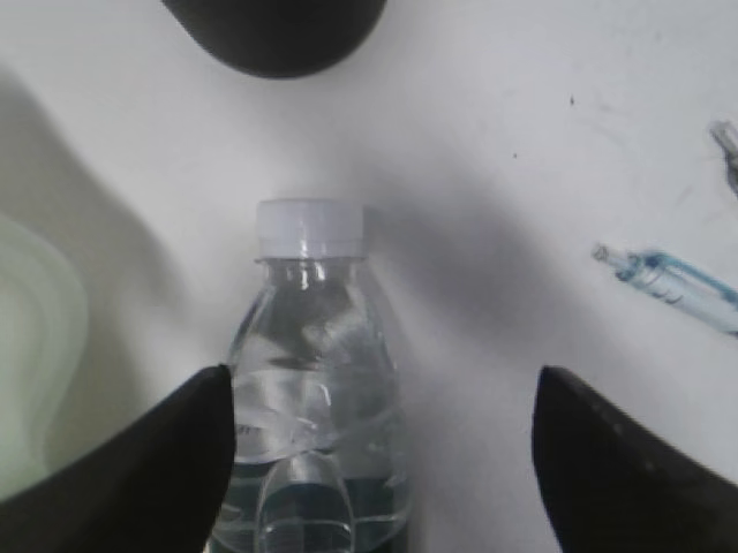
The bottle at column 275, row 39 is positioned to the gripper's left.
On the wrist cam picture, the bottle at column 275, row 39 is away from where the fingers aim, vertically, by 7.5 centimeters up.
